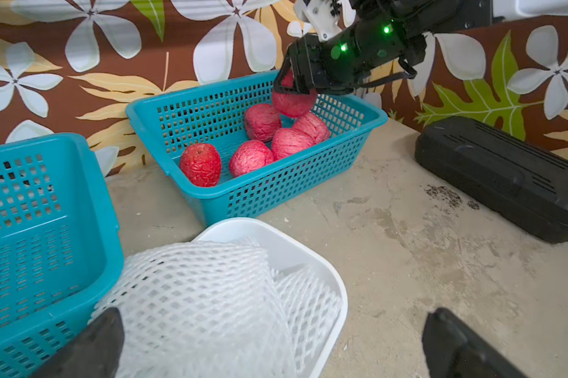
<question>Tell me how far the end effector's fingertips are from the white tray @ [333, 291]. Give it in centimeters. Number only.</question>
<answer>19.3</answer>
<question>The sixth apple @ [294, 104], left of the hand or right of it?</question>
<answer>right</answer>
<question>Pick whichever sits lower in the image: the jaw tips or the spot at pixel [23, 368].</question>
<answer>the spot at pixel [23, 368]</answer>
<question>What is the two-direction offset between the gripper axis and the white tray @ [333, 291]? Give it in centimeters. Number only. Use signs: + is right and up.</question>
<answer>5.0, -13.6</answer>
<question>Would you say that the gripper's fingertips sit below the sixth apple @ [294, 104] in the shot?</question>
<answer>yes</answer>
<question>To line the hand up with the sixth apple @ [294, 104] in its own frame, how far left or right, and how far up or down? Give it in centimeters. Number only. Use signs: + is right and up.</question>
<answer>3.1, -7.6</answer>
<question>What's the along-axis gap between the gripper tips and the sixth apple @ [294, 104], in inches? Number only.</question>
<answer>16.7</answer>
